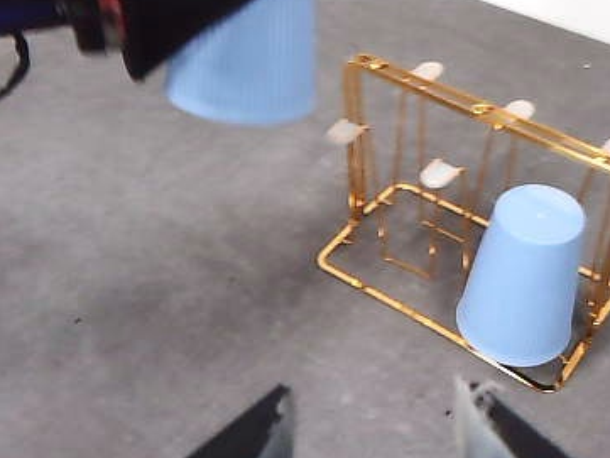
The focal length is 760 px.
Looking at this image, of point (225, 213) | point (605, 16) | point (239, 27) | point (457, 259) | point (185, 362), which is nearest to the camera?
point (239, 27)

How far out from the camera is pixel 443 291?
60.8cm

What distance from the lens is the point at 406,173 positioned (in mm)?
710

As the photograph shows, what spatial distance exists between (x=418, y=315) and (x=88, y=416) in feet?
0.822

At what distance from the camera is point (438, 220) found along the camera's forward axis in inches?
26.13

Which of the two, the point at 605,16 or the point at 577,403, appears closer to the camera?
the point at 577,403

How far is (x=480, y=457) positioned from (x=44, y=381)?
0.517 m

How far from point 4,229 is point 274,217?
230 millimetres

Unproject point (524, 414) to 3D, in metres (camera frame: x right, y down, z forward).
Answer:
(0.155, 0.132, 0.524)

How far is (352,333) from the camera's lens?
1.922 ft

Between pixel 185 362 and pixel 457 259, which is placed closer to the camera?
pixel 185 362

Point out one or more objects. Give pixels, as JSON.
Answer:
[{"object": "rack", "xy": [475, 217]}]

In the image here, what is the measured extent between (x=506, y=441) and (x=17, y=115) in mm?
779

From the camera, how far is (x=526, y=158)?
715mm

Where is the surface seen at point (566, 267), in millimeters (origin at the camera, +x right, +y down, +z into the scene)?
(162, 24, 459)

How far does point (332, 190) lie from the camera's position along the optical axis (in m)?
0.702

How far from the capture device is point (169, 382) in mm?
566

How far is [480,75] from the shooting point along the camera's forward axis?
2.661 feet
